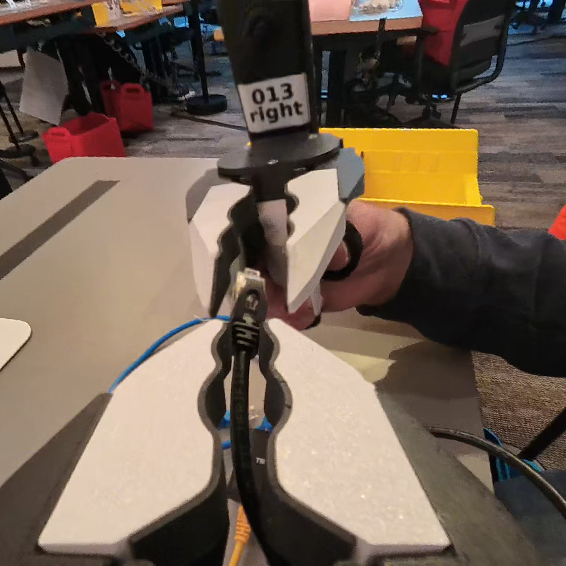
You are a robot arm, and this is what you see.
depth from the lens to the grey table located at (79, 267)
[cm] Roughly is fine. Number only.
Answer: 53
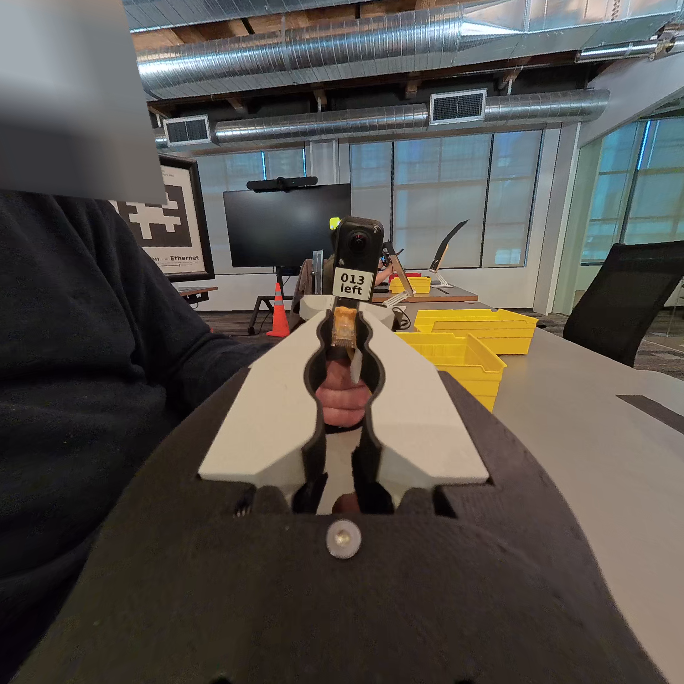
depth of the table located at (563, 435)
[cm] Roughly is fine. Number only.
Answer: 43
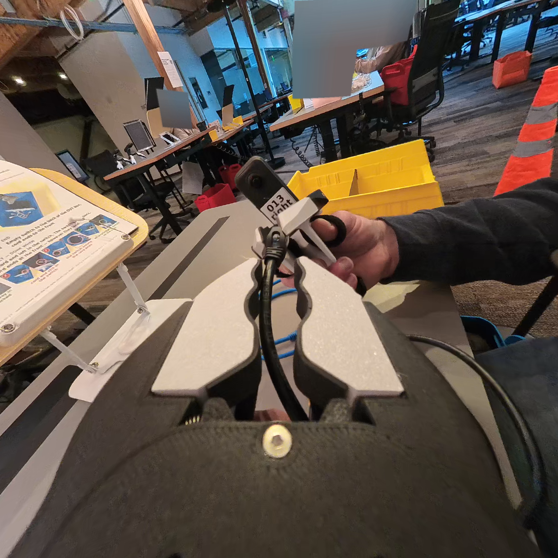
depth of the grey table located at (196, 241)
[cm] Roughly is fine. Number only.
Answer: 75
